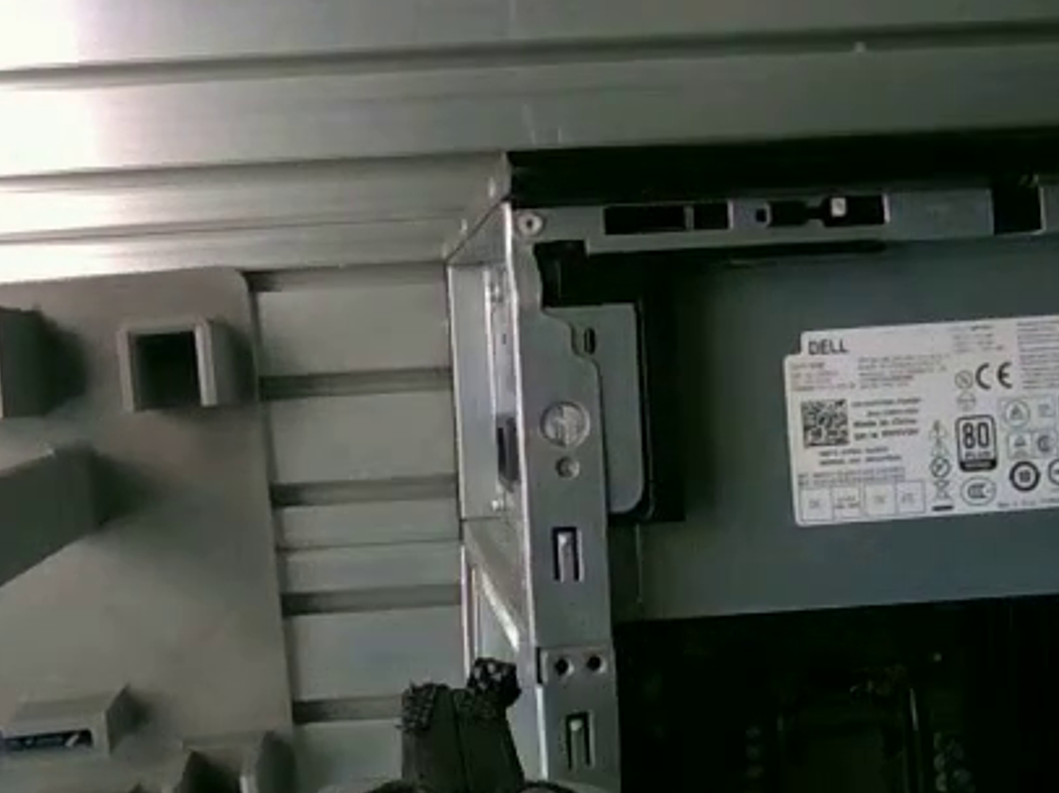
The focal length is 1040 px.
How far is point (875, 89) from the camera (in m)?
0.388
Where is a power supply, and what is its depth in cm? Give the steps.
Location: (914, 444)
Endpoints: (891, 246), (910, 601)
Size in the image = √((910 - 891)² + (601 - 246)²) = 356 px
Real size ≈ 7.8 cm
Depth = focal length × real size / size in the image = 1040 × 7.8 / 356 = 22.8 cm
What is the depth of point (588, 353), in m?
0.213
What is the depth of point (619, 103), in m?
0.386
